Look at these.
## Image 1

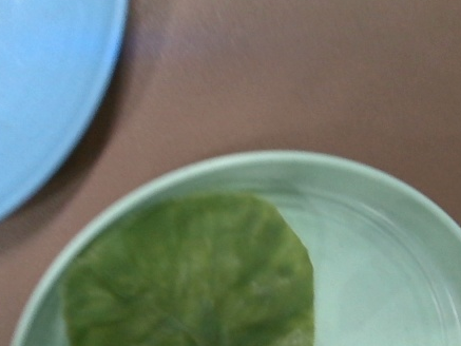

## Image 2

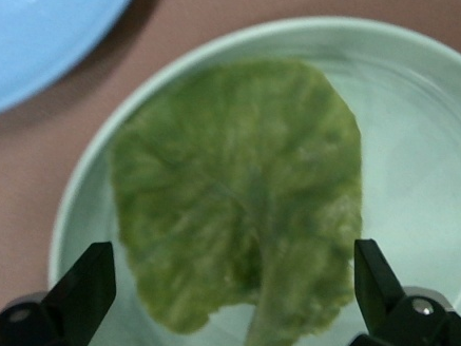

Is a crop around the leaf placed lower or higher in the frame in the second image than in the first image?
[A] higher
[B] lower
[A] higher
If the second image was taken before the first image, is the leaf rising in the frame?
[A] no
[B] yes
[A] no
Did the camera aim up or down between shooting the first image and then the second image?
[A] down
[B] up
[A] down
